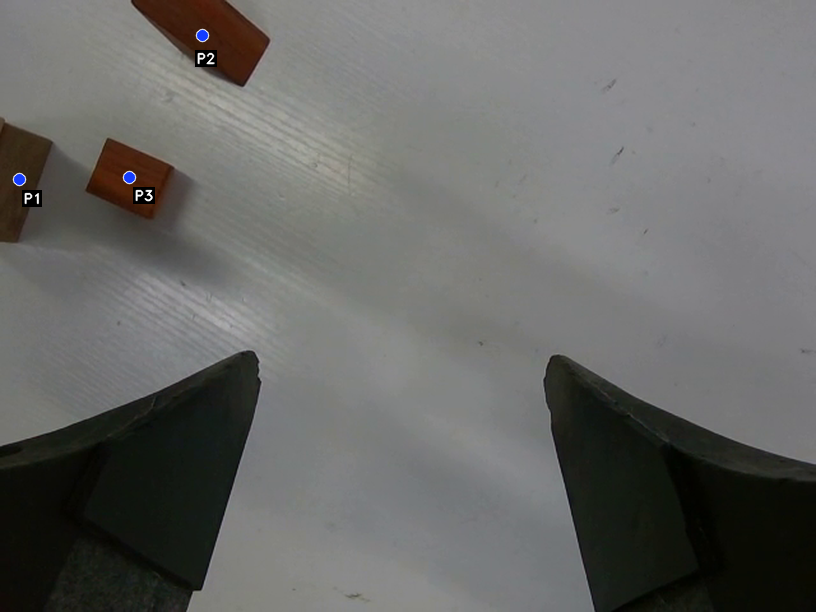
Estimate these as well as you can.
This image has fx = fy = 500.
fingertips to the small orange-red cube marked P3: 19.1 centimeters
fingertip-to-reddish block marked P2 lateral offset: left by 10.3 centimeters
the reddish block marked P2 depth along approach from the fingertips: 17.6 centimeters
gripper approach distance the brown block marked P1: 13.0 centimeters
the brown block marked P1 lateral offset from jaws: left by 20.2 centimeters
